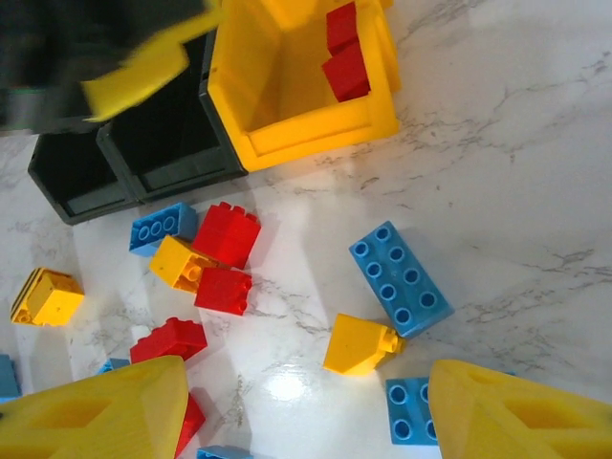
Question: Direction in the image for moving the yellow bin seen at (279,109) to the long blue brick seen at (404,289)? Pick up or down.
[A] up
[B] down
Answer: B

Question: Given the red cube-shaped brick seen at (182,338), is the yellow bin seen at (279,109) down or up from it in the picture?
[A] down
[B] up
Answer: B

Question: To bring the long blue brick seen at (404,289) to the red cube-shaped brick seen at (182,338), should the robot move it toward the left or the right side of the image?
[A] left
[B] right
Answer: A

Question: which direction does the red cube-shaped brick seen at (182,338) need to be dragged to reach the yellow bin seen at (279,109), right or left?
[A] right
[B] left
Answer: A

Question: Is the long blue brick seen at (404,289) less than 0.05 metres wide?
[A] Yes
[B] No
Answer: A

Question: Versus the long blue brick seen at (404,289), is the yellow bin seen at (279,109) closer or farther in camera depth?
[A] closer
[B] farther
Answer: B

